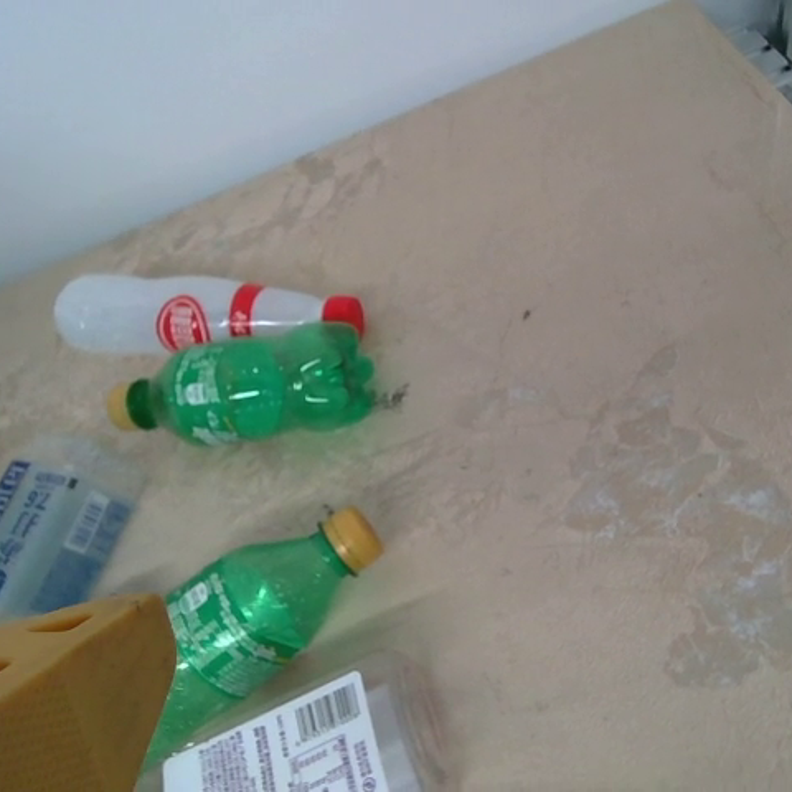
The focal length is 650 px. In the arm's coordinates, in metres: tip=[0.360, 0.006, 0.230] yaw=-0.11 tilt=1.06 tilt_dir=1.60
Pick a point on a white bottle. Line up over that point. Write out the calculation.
White bottle: pixel (197, 312)
Where the gripper would land: (626, 749)
Error right in the picture ≈ -0.235 m
Error up in the picture ≈ 0.238 m
Picture right, in the arm's axes = (cos(yaw), sin(yaw)) = (cos(-0.11), sin(-0.11)) = (0.994, -0.110)
Picture up, in the arm's axes = (-sin(yaw), cos(yaw)) = (0.110, 0.994)
Move = error right × picture right + error up × picture up = -0.235 × (0.994, -0.110) + 0.238 × (0.110, 0.994) = (-0.207, 0.262) m
Goal = tip + move = (0.360, 0.006) + (-0.207, 0.262) = (0.153, 0.268) m
Distance to move = √((-0.207)² + 0.262²) = 0.334 m
Lined up before the move (within 0.02 m)? 0.334 ≥ 0.02, so no
